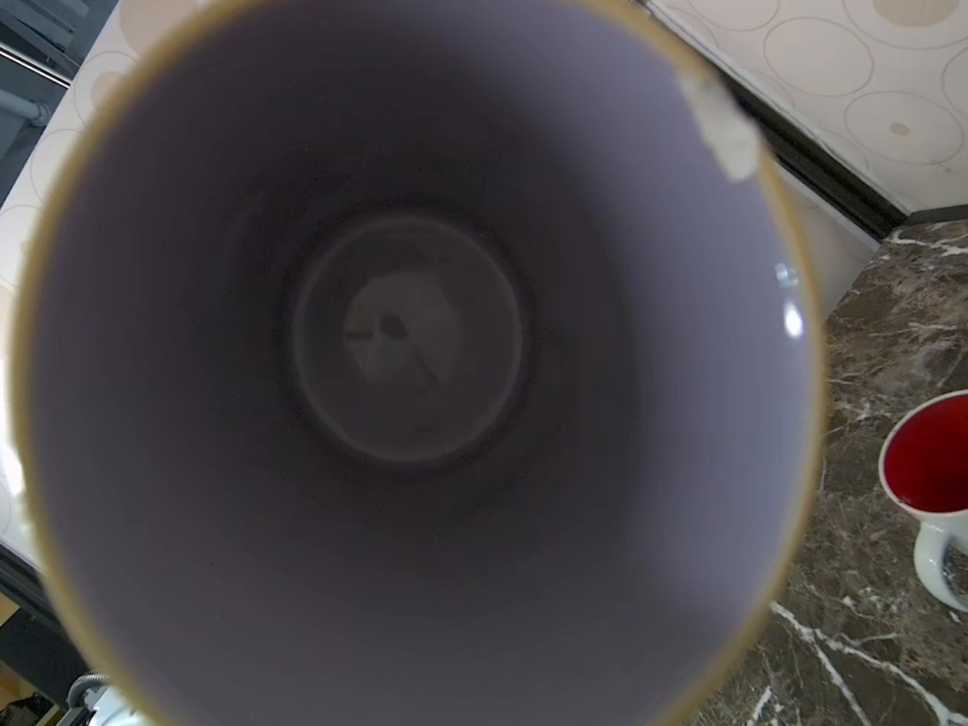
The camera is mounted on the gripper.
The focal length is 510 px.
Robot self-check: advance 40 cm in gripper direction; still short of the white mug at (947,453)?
No

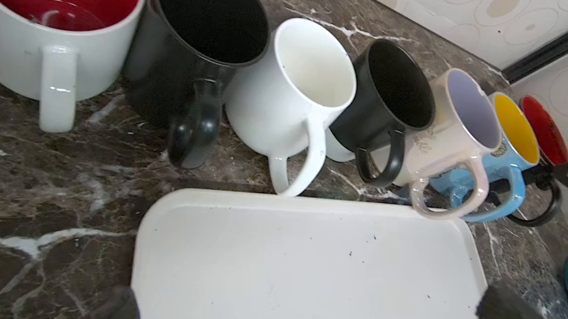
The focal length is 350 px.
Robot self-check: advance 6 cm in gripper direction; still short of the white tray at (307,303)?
Yes

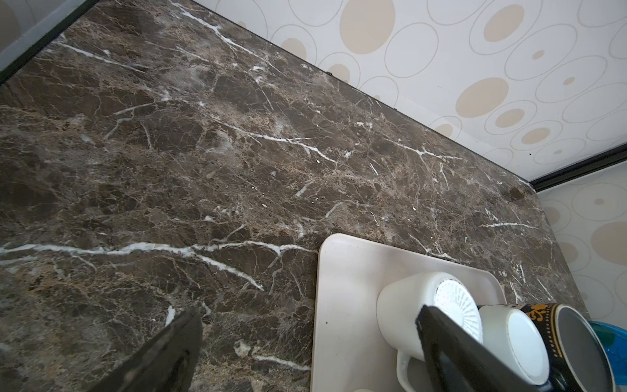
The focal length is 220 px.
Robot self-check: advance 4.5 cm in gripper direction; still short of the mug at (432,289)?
Yes

